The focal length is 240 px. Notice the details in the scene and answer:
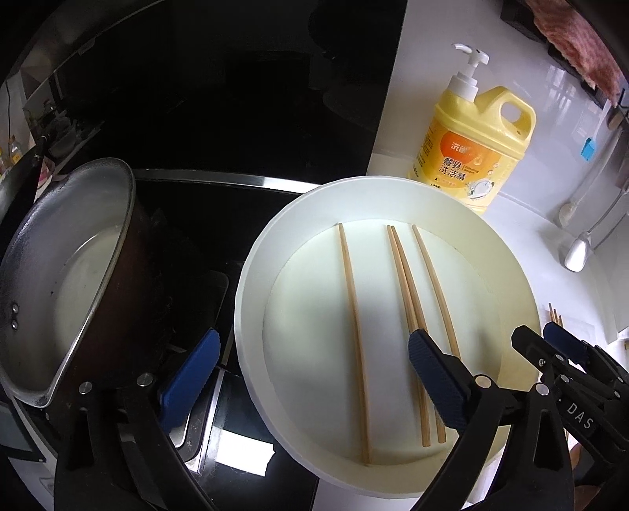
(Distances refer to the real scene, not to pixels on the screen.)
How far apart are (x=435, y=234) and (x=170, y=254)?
0.296 m

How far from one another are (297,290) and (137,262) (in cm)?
14.3

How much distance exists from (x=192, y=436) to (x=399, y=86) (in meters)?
0.461

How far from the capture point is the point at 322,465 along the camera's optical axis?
4.27 inches

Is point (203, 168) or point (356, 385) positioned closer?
point (356, 385)

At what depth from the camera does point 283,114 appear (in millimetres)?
241

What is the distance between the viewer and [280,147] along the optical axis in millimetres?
282

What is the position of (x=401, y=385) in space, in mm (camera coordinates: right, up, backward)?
(74, -105, -180)

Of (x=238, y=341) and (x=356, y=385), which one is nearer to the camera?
(x=238, y=341)

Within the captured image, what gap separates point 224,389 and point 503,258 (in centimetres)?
31.6

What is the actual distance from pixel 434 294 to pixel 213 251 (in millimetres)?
248

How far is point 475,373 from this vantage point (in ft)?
0.610

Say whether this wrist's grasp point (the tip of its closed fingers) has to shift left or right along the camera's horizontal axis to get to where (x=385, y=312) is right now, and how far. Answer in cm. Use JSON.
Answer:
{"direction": "right", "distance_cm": 6.7}

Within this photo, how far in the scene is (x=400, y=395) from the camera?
175mm

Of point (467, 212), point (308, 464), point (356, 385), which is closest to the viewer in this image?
point (308, 464)

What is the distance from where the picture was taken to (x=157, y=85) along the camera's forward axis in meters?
0.203

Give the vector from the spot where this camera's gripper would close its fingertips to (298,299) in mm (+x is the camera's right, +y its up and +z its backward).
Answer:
(-14, 2, -85)

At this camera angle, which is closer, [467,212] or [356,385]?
[356,385]

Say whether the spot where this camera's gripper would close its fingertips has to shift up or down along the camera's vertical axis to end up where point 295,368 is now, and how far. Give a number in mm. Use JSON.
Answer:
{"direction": "down", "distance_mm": 51}

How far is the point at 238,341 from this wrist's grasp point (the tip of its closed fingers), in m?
0.048

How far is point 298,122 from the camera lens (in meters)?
0.248

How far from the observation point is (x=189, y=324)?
16.7 centimetres

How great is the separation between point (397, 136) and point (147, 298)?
0.367 meters

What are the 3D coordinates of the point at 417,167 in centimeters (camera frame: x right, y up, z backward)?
(13.6, 12.7, -28.3)

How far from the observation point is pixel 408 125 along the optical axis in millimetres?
295

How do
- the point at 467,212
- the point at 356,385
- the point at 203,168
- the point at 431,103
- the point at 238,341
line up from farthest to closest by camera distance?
the point at 203,168 > the point at 431,103 > the point at 467,212 > the point at 356,385 > the point at 238,341

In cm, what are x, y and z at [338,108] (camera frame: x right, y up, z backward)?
(2.6, 17.0, -22.6)
